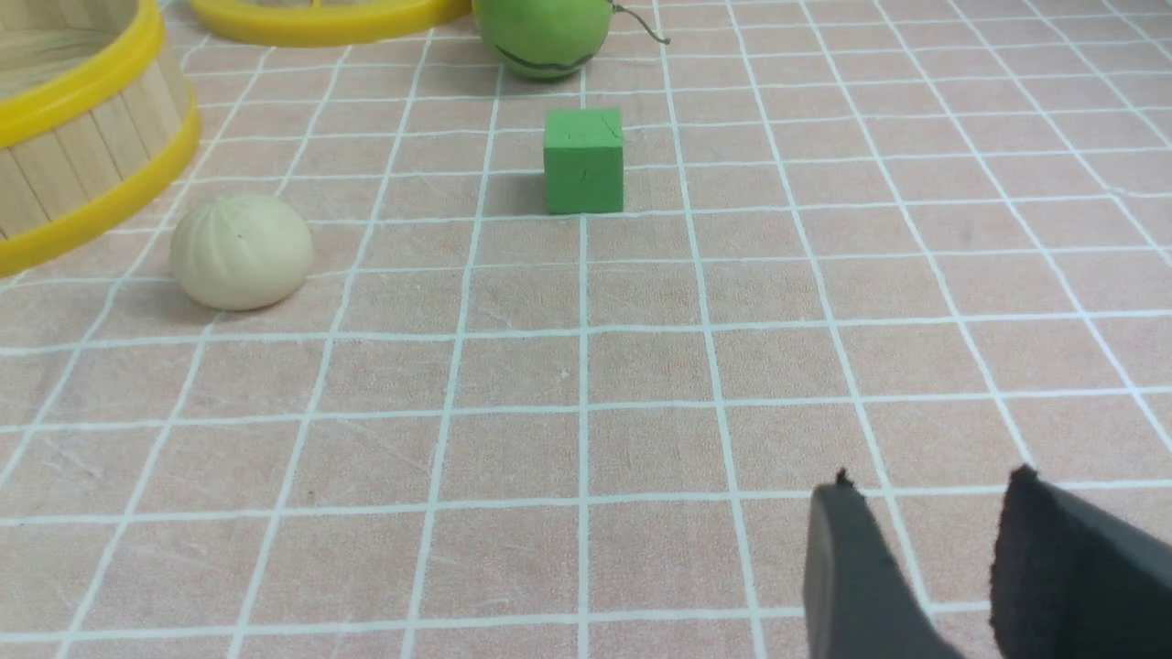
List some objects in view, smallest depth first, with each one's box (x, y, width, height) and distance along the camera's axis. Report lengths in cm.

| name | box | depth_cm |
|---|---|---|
| white round dumpling | [169, 194, 145, 117] | 31.8 |
| yellow ring | [0, 0, 166, 148] | 34.2 |
| green cube | [544, 109, 80, 105] | 36.3 |
| yellow rimmed wooden basket | [0, 0, 201, 276] | 36.4 |
| yellow ring | [0, 83, 201, 194] | 36.8 |

